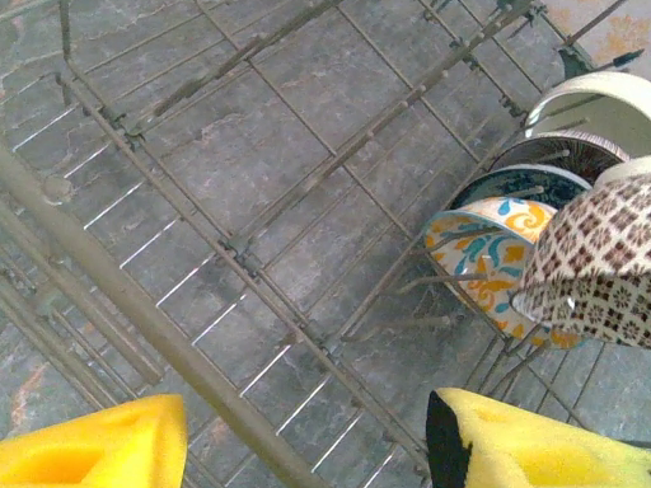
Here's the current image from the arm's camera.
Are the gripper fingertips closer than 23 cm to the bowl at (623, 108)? no
